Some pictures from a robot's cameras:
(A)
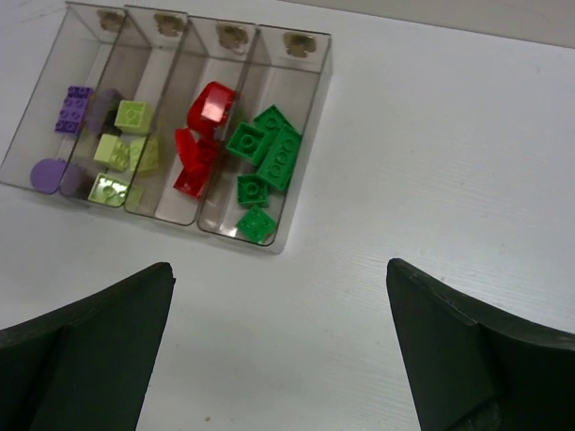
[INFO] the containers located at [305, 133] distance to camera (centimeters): 39.9
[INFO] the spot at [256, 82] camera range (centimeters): 42.9
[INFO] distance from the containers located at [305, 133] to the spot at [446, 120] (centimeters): 15.5
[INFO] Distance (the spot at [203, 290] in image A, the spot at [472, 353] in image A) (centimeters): 34.4
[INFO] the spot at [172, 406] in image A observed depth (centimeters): 36.9
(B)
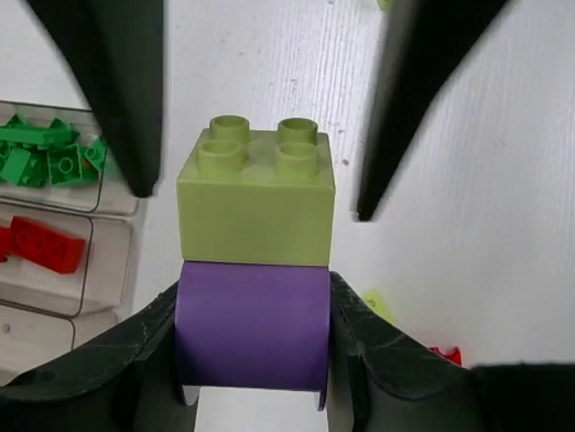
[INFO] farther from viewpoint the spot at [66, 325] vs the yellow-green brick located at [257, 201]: spot at [66, 325]
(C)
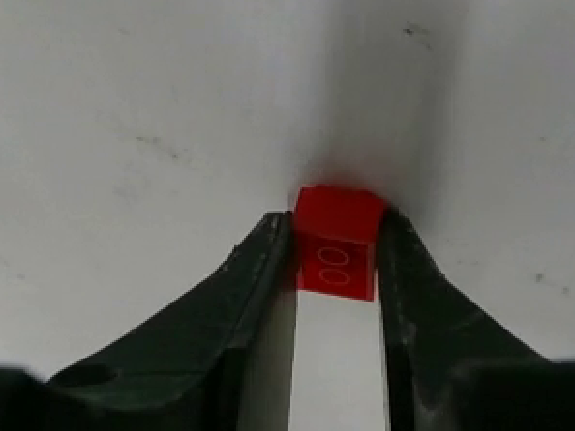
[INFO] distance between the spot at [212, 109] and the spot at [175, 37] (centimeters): 1.7
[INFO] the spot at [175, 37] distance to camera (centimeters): 12.3
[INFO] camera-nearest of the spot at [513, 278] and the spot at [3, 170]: spot at [513, 278]
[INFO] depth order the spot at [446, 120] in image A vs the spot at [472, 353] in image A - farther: spot at [446, 120] in image A
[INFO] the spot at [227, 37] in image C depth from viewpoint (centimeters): 11.9
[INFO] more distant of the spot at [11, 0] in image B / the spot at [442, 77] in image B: spot at [11, 0] in image B
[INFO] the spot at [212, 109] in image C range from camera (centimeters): 13.6
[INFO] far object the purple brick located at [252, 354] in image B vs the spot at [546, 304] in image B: spot at [546, 304] in image B
